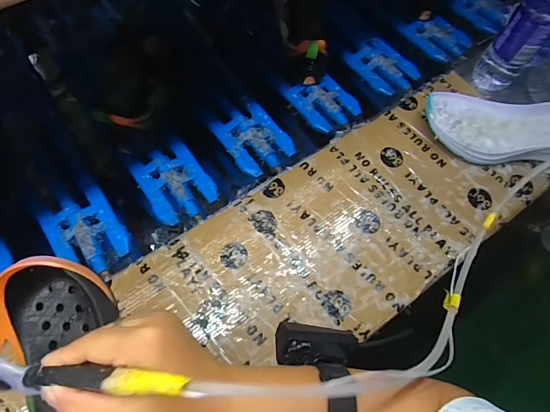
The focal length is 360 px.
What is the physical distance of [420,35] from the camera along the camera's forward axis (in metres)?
0.71

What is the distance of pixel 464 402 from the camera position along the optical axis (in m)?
0.27

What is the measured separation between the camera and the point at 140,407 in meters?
0.21

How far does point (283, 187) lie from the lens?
0.51m

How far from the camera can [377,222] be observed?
491 mm

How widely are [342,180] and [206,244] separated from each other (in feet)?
0.69

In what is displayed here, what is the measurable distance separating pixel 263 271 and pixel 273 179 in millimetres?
132

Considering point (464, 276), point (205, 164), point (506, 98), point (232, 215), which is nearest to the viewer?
point (464, 276)

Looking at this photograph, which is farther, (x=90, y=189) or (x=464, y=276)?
(x=90, y=189)

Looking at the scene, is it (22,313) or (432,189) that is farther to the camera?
(432,189)

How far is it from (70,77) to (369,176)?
22.86 inches

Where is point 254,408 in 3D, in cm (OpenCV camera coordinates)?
(-1.4, 13.3, 24.2)

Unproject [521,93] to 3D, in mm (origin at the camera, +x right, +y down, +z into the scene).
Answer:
(404, -184, 594)

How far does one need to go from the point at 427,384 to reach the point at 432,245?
23.2cm

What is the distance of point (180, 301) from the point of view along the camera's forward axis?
0.44 meters

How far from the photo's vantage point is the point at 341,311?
0.45 meters

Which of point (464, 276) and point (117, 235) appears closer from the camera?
point (464, 276)

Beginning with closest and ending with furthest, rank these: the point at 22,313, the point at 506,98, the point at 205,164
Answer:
the point at 22,313
the point at 506,98
the point at 205,164

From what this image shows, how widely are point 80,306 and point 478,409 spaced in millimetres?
314

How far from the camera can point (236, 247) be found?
0.47 meters

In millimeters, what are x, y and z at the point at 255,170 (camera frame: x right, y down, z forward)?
(-30, -55, 558)

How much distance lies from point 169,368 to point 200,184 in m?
0.36

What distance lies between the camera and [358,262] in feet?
1.54
